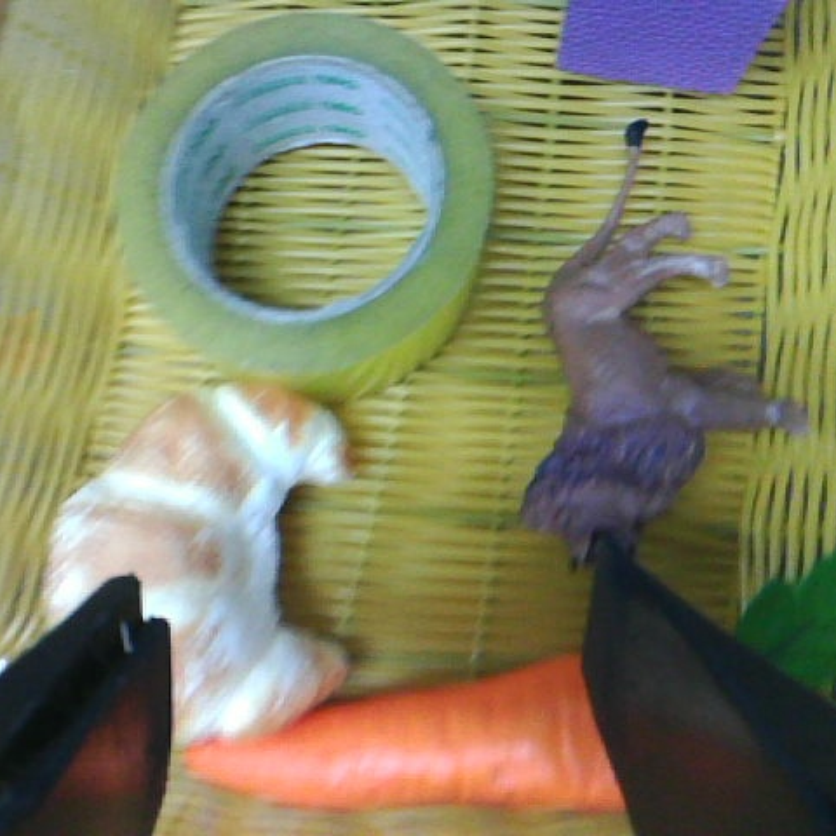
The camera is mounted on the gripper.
### What do the fingertips have to move, sideways, up/down and forward/back, to reach the tape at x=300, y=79? Tell me briefly.
Approximately 0.021 m left, 0.070 m up and 0.186 m forward.

